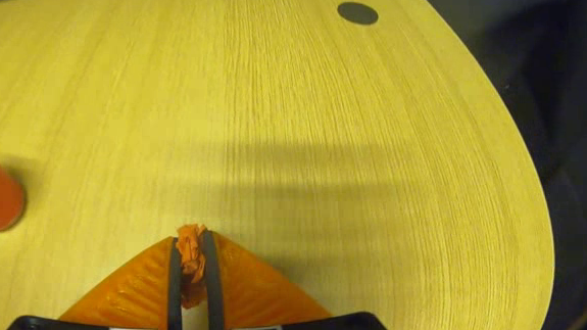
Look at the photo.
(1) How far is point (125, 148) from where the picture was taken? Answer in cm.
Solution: roughly 24.9 centimeters
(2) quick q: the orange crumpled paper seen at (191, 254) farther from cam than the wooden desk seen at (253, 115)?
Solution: no
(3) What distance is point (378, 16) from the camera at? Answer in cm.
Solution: roughly 40.0 centimeters
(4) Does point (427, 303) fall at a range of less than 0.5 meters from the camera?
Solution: yes
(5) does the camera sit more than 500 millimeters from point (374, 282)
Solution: no
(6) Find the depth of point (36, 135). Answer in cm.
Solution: roughly 23.4 centimeters
